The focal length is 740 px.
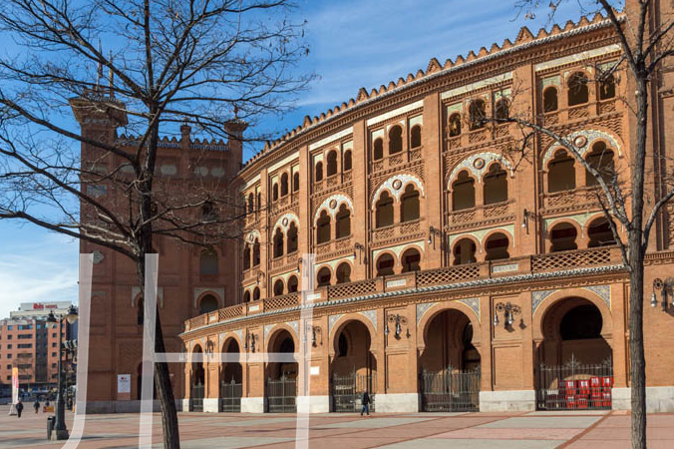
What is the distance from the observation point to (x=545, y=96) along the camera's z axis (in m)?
34.5

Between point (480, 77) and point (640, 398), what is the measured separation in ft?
102

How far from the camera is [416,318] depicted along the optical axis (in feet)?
111

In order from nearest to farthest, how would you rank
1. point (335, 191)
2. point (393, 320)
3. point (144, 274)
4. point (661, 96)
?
point (144, 274) < point (661, 96) < point (393, 320) < point (335, 191)

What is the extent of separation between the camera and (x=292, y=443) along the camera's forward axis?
767 inches

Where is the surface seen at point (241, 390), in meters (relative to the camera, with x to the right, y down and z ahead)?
(-5.78, 10.07, 44.57)

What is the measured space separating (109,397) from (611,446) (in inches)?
1691

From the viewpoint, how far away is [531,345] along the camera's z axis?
30186mm

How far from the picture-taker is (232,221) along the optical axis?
32.5ft

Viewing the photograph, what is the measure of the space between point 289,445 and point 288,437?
3.13 meters

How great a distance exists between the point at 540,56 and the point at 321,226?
16.7 m

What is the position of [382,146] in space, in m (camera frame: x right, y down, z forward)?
(2.46, -4.26, 40.47)

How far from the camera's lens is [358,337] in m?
40.9

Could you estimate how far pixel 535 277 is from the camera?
3035 centimetres

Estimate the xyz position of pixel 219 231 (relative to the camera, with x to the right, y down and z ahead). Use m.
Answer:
(-1.61, 0.10, 10.10)

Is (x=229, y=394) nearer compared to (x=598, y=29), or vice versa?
(x=598, y=29)

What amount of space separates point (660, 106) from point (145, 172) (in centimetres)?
2468

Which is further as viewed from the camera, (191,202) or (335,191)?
(335,191)

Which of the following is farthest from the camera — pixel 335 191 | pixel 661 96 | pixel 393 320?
pixel 335 191

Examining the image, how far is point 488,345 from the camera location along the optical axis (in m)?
31.5

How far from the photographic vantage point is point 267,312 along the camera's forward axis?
41954 millimetres

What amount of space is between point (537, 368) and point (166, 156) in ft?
110

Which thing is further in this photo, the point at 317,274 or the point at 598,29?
the point at 317,274
